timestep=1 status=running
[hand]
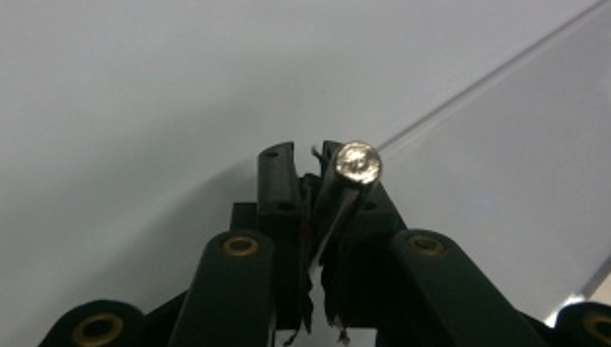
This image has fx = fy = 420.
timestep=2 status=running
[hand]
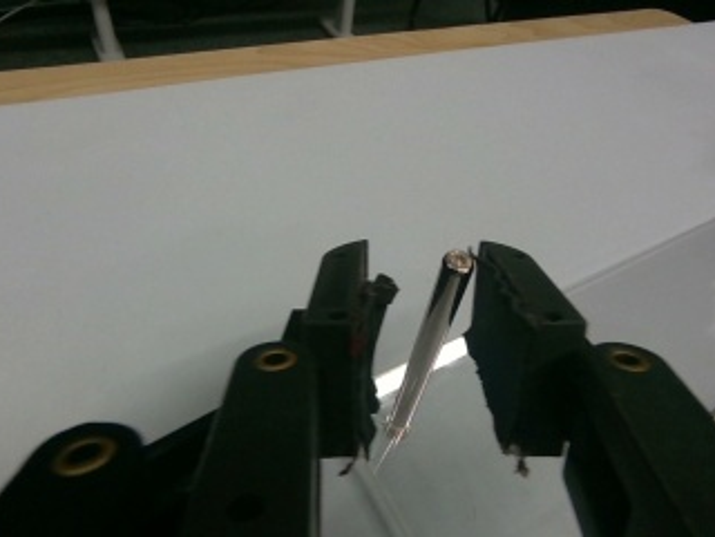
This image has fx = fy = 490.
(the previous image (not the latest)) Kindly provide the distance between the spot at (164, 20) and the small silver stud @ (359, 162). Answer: Somewhere around 4.2 in.
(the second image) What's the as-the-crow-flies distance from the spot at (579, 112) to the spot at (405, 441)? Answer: Just about 9.5 in.
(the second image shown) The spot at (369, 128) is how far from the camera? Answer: Depth: 9.6 in.
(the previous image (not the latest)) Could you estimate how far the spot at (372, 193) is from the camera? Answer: The camera is 3.5 in from the spot at (372, 193).
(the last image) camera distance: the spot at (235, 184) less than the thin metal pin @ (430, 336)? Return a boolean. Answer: false
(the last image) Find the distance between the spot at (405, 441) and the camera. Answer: It's 5.4 in away.
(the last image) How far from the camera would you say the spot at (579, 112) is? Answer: That's 11.4 in.
